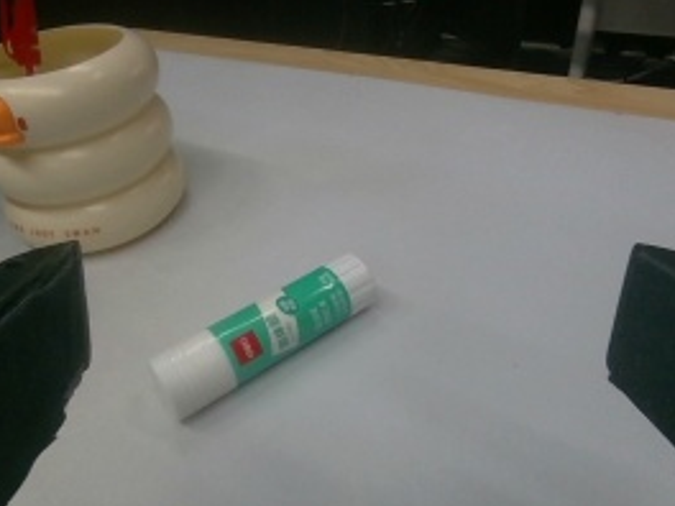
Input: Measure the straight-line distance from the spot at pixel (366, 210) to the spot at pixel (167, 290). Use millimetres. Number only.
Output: 115
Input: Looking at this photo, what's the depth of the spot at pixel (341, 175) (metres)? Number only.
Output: 0.339
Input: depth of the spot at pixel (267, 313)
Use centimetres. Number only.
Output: 21.6
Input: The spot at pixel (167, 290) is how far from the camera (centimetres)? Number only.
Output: 26.7
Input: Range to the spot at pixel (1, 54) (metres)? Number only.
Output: 0.276
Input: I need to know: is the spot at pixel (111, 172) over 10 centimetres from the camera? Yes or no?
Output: Yes.
